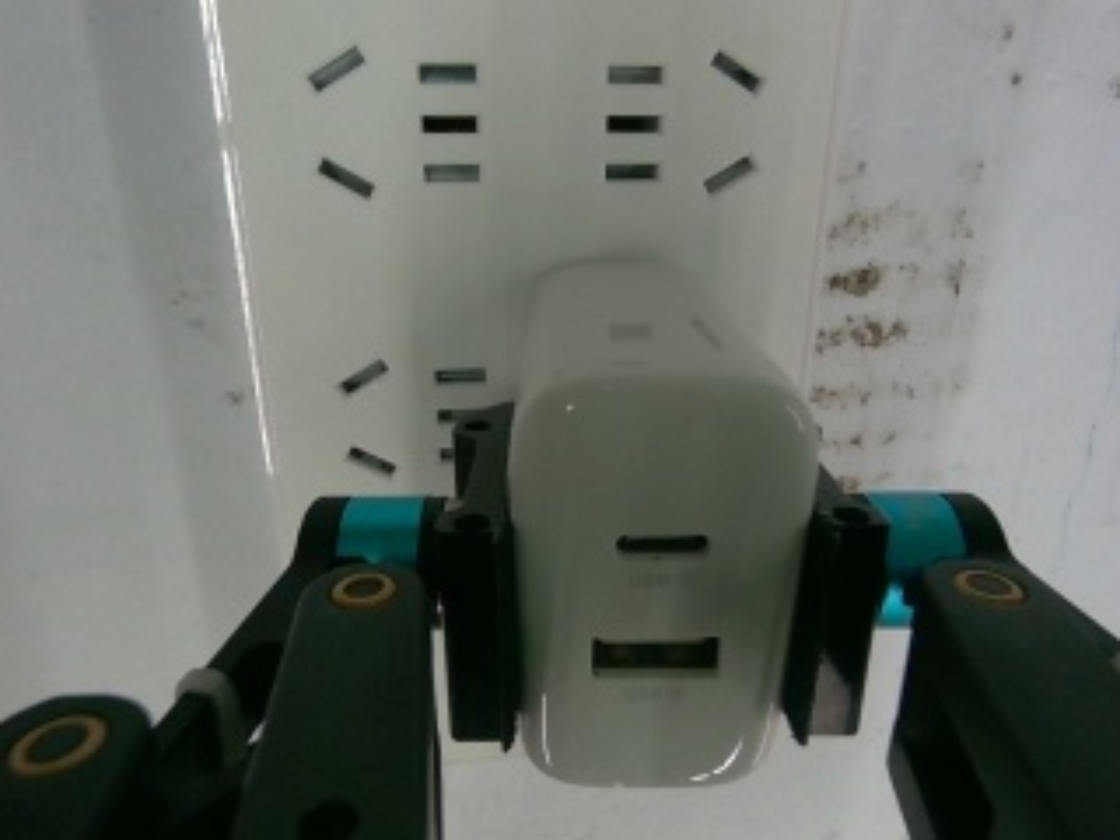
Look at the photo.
**Can the hand, opened 6.4 cm, get around the white USB charger near (663, 526)?**
Yes.

**Depth reading at the white USB charger near (663, 526)?**
Approx. 7.5 cm.

**What is the longest measurement of the white USB charger near (663, 526)?**
Approx. 6.9 cm.

